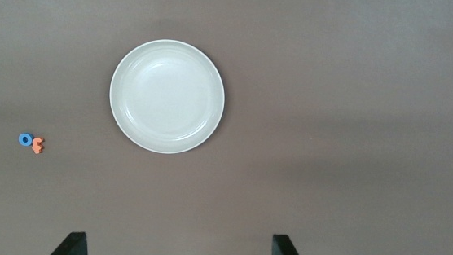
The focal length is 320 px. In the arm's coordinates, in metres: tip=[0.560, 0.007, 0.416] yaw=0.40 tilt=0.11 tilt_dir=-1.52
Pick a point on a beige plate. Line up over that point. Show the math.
Beige plate: pixel (167, 96)
Spot straight below the gripper: (203, 109)
Error right in the image: about -0.064 m
Error up in the image: about 0.024 m
Image right, in the arm's axes = (cos(yaw), sin(yaw)) = (cos(0.40), sin(0.40)) = (0.921, 0.389)
Image up, in the arm's axes = (-sin(yaw), cos(yaw)) = (-0.389, 0.921)
Move = error right * image right + error up * image up = -0.064 * (0.921, 0.389) + 0.024 * (-0.389, 0.921) = (-0.068, -0.003) m
Target = tip + move = (0.560, 0.007) + (-0.068, -0.003) = (0.492, 0.004) m
Distance to move = sqrt((-0.068)^2 + (-0.003)^2) = 0.068 m
Lined up to begin with (within 0.02 m)? 0.068 >= 0.02, so no
